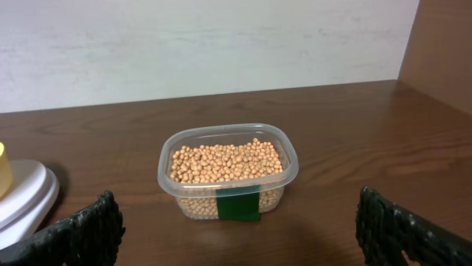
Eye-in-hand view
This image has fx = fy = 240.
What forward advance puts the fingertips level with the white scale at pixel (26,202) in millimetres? ~151 millimeters.
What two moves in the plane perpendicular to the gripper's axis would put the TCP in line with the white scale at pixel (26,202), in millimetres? Left: 250 millimeters, then down: 125 millimeters.
